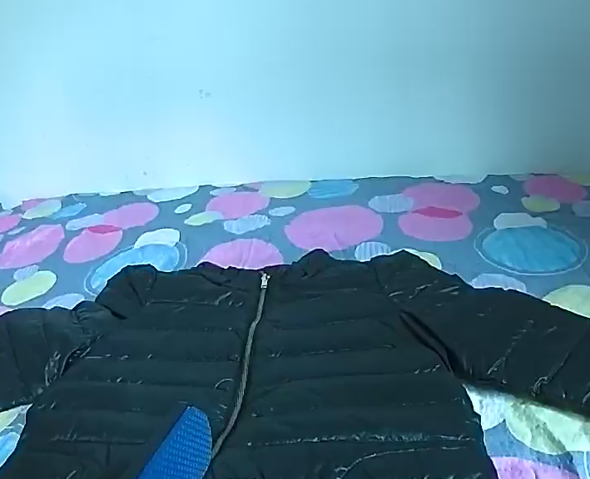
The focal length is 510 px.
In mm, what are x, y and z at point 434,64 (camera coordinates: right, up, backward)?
(250, 333, -900)

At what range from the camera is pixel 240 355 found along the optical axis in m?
0.51

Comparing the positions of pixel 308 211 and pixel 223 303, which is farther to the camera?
pixel 308 211

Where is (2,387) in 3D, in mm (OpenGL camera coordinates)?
(-337, -153, -488)

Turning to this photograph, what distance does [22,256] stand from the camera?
0.85 m

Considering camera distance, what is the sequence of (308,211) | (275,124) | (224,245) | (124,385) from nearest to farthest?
(124,385) → (224,245) → (308,211) → (275,124)

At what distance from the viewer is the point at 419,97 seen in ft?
3.04

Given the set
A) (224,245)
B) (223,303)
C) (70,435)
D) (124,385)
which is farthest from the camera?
(224,245)

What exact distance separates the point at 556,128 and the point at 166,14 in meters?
0.81

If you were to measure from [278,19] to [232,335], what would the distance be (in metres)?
0.64

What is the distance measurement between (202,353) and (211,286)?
0.437ft

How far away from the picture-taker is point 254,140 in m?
1.01

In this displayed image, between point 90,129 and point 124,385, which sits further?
point 90,129

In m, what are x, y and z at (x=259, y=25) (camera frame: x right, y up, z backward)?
(-0.084, 0.406, -0.924)

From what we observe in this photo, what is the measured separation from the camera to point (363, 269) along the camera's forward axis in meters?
0.62

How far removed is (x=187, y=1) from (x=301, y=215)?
0.49m

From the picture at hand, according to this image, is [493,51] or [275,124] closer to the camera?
[493,51]

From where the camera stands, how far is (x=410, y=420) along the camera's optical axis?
0.38 meters

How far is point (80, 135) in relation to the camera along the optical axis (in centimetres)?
106.7

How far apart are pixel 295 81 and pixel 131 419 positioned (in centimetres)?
72.2

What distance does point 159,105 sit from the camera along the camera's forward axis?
1015mm

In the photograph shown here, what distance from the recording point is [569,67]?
2.789 ft

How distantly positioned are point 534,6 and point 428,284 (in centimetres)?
62.5
